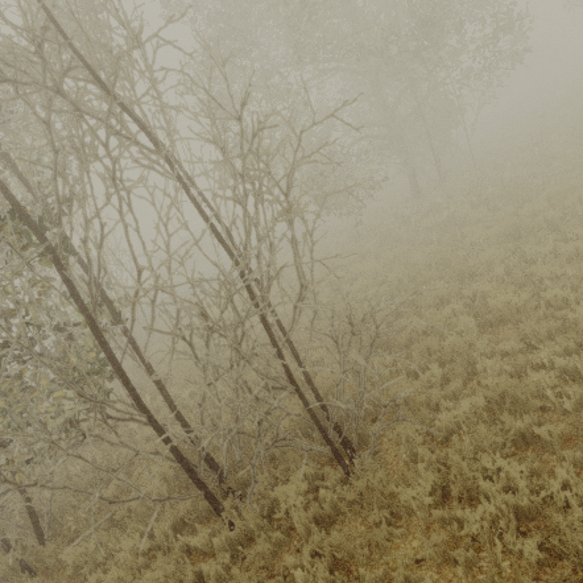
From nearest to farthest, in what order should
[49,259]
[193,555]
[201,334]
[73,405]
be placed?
[49,259] → [193,555] → [73,405] → [201,334]

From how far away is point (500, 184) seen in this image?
51.7ft

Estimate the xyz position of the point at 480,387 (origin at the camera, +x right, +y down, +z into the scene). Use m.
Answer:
(2.92, 1.53, 6.75)

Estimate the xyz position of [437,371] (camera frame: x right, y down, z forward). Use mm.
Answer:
(2316, 1321, 6926)

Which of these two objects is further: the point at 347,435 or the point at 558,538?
the point at 347,435

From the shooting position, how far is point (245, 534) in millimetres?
5734

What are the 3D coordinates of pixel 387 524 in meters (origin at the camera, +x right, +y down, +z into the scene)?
(1.16, 2.88, 5.09)

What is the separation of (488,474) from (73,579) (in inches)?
266

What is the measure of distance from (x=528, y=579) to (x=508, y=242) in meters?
8.37

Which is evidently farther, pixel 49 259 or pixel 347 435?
pixel 347 435

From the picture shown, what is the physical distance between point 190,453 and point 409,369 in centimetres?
460

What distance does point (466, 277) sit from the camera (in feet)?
32.9

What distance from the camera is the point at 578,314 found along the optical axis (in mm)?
6466

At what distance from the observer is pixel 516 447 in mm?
5407

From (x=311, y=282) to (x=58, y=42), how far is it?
168 inches

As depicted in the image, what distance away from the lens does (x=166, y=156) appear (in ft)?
16.4

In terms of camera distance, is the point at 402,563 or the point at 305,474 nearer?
the point at 402,563

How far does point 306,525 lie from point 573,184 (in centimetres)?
1186

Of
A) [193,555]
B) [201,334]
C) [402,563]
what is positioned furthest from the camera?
[201,334]

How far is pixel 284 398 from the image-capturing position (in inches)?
324

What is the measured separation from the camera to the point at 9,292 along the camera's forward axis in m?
5.15

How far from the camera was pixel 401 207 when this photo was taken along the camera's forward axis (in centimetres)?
1915

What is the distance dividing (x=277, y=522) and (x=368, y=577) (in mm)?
1844
